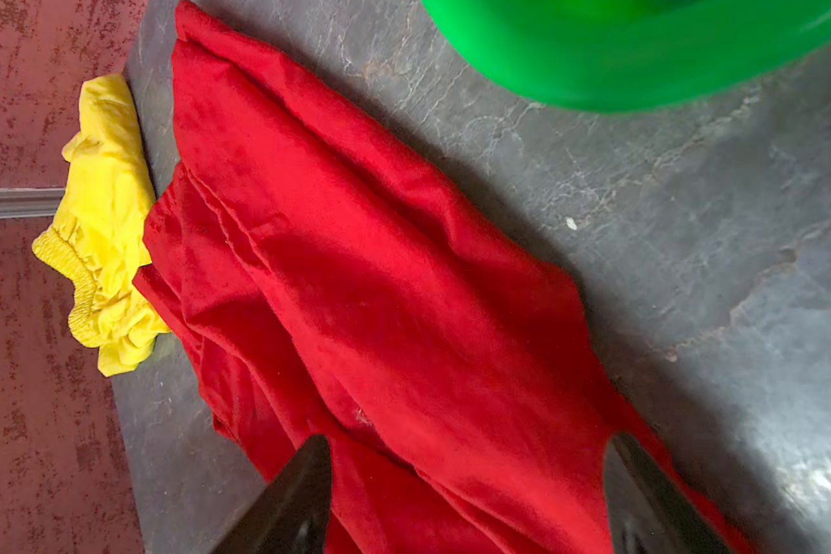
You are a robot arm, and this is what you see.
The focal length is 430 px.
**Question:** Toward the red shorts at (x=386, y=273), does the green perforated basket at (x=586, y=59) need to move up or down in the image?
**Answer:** Down.

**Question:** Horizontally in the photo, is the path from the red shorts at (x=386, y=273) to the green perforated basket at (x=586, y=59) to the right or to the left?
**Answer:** Right.

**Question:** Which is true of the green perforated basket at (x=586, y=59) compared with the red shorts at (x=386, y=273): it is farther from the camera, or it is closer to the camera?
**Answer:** Closer.

